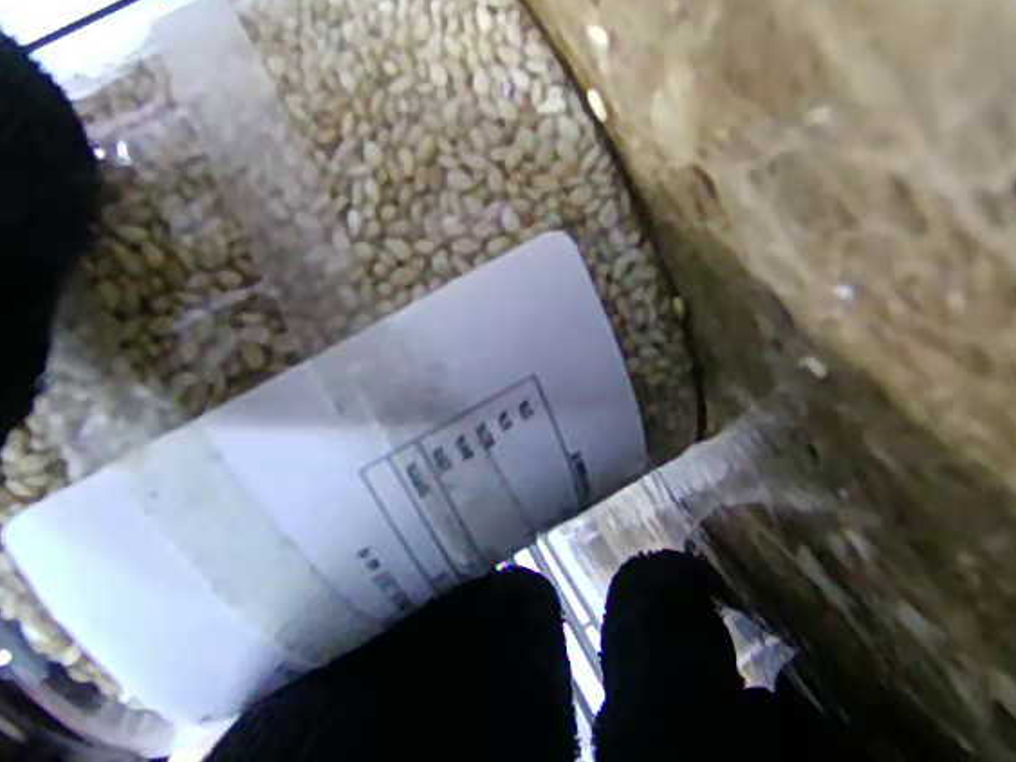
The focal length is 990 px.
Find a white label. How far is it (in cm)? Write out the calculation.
Location: (365, 479)
Endpoints: (78, 639), (616, 348)
Apparent size = √((616 - 78)² + (639 - 348)²) = 612 px
Physical size ≈ 6.1 cm
Distance = focal length · physical size / apparent size = 990 · 6.1 / 612 = 9.9 cm
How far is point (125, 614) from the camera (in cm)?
9.6
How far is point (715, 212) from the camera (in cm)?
8.4
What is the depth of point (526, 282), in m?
0.097
